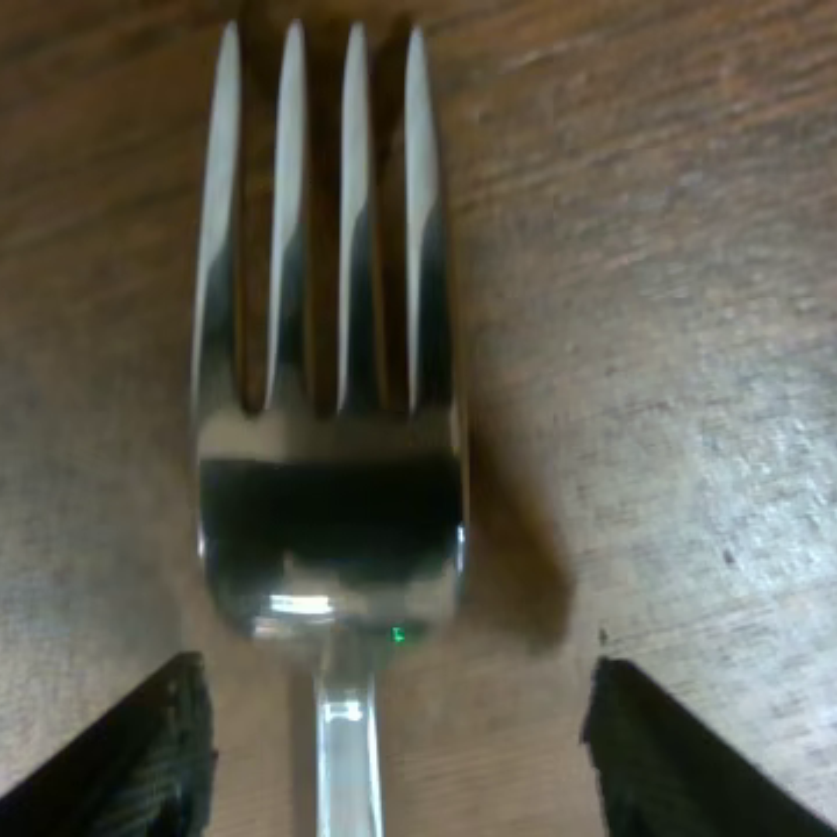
Q: Distance between end-effector fingertips and the metal fork at <333, 501>? Use a full sentence.
A: Right now, the metal fork at <333, 501> is 3.5 cm from the gripper tips.
